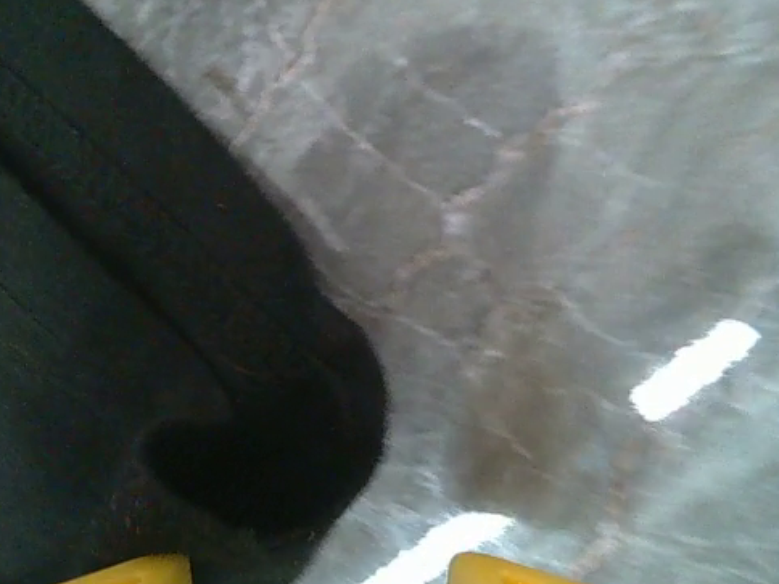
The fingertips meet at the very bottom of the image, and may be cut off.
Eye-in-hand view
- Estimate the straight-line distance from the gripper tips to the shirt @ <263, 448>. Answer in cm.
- 2.3 cm
